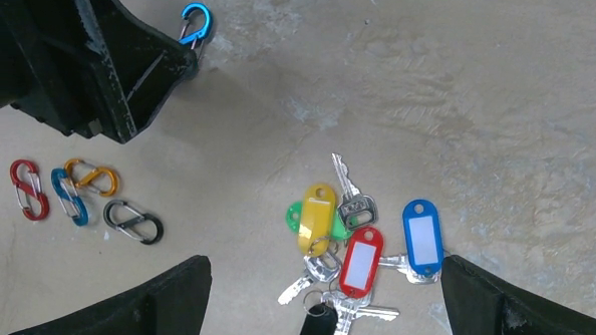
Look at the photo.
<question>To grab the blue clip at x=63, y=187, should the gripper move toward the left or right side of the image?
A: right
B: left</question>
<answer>B</answer>
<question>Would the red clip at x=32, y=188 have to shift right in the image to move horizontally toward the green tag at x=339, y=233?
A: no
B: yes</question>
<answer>B</answer>
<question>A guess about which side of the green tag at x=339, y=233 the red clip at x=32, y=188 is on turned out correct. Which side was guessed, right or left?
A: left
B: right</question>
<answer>A</answer>
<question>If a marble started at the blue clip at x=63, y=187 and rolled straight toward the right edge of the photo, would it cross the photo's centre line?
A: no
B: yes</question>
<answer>B</answer>
